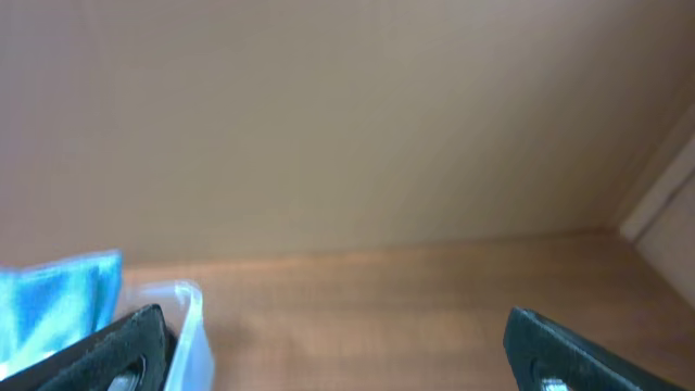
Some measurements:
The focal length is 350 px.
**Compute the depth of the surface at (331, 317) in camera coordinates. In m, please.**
0.515 meters

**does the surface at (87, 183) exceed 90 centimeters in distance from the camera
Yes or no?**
no

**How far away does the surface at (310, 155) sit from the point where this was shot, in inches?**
18.8 inches

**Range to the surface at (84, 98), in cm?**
40.7 centimeters

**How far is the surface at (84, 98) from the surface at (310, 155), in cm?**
27.3 centimeters

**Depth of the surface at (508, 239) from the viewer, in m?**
0.614 meters

